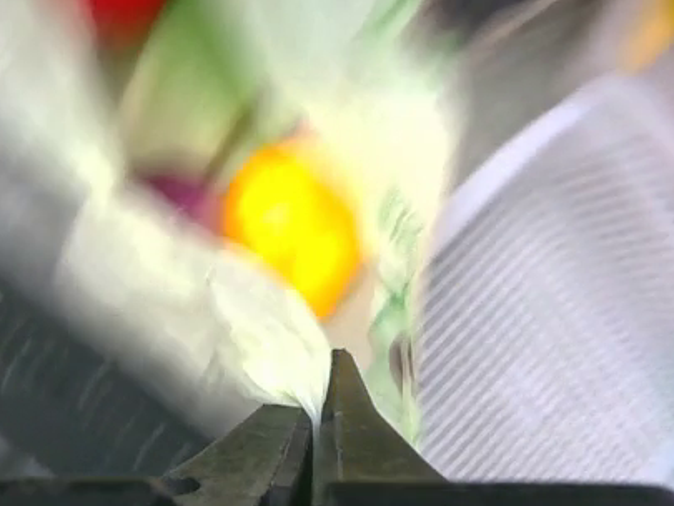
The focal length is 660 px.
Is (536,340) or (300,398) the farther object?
(536,340)

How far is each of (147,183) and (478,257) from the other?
23.8 cm

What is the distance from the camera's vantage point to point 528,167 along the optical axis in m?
0.43

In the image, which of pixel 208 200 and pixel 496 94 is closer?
pixel 208 200

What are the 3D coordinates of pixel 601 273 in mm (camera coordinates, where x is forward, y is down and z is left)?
(466, 15, -190)

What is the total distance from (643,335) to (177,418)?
0.34 m

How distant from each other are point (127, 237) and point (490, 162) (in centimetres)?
21.7

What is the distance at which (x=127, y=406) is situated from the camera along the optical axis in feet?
1.33

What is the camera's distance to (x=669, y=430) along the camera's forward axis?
525 mm

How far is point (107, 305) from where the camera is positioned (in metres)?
0.41

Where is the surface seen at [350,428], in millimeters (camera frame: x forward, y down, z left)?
(96, 26, -2)

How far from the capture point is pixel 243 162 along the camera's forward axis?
0.38 m

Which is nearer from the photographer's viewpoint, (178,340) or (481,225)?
(178,340)

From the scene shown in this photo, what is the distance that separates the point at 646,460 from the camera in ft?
1.74

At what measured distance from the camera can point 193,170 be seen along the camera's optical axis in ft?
1.28

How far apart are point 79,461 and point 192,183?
0.18m

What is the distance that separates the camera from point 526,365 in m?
0.49

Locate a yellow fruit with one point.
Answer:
(292, 225)
